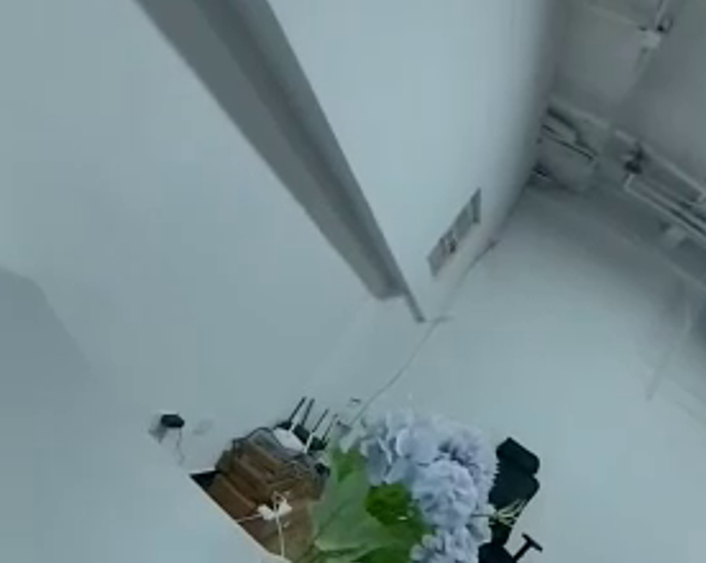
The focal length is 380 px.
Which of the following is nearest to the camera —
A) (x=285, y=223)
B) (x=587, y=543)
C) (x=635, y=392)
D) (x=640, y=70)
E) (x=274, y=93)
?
(x=274, y=93)

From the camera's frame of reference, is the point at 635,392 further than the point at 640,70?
Yes

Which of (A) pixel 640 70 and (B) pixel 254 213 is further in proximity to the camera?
(A) pixel 640 70

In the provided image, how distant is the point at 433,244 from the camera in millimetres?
2139

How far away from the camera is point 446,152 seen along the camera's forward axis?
1.674 meters

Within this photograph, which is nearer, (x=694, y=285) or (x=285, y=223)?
(x=285, y=223)

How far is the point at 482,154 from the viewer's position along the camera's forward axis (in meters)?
1.974

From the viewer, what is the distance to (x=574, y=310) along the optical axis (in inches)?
101.36

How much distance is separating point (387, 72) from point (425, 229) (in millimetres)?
924

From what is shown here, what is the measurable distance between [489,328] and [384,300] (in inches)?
35.05

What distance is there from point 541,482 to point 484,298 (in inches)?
56.25

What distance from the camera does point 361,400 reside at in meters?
2.700

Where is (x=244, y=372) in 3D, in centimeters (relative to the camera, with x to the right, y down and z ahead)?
(-46.6, 36.6, 161.5)

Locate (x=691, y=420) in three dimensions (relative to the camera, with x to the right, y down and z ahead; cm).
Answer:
(244.9, 87.7, 199.7)

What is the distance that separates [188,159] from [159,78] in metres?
0.215

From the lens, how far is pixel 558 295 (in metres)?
2.653

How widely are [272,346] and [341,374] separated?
0.897 metres

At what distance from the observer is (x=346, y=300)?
6.644 ft

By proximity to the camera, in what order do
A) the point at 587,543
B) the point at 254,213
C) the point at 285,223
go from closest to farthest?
the point at 254,213
the point at 285,223
the point at 587,543

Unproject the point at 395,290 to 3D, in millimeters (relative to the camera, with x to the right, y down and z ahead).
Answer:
(249, 49, 2342)

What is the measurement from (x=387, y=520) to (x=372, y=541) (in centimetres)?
1.8

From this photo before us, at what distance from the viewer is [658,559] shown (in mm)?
1673

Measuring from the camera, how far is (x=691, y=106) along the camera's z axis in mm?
1646
